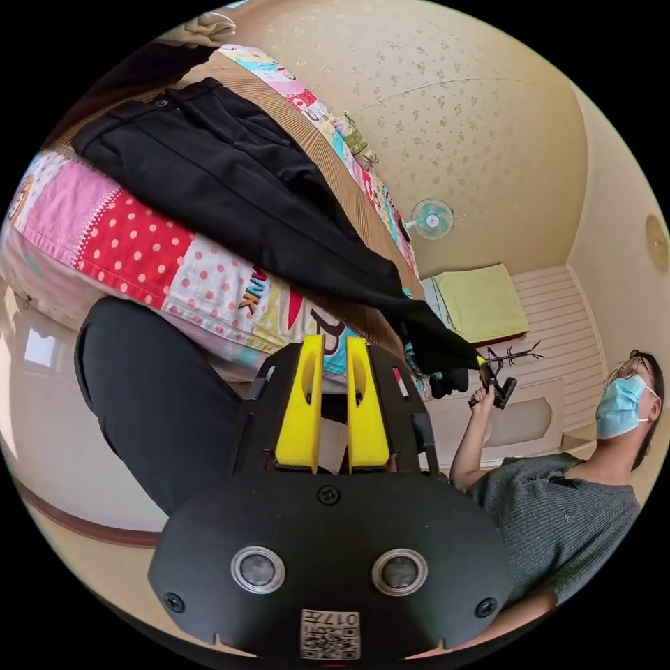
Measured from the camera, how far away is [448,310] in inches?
89.38

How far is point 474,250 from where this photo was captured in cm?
202.7

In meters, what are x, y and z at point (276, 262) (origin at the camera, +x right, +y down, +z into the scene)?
(-0.083, -0.107, 0.242)

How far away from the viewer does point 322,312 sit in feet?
1.134

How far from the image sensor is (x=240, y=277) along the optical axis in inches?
8.59

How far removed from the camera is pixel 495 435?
182.5 cm

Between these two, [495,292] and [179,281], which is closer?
[179,281]

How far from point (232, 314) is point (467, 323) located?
102.59 inches

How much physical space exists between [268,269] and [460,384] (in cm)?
105.6

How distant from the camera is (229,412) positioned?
181mm

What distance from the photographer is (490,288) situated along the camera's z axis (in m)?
2.117

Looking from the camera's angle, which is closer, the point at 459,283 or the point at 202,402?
the point at 202,402

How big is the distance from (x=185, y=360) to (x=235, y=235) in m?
0.152

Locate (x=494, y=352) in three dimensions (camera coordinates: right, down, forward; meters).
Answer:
(2.046, 0.122, 2.093)

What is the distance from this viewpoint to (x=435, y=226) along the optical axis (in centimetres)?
147.7

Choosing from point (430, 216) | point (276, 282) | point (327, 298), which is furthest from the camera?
point (430, 216)

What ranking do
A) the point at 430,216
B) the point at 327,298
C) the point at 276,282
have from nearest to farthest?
the point at 276,282
the point at 327,298
the point at 430,216

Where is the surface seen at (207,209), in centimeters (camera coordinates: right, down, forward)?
(-14.7, -15.1, 16.2)

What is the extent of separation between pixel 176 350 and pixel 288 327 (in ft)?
0.519

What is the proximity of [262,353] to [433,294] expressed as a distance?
264.6 centimetres

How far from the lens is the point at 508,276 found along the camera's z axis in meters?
2.018

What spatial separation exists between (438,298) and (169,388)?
2.763m

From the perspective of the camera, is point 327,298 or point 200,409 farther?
point 327,298
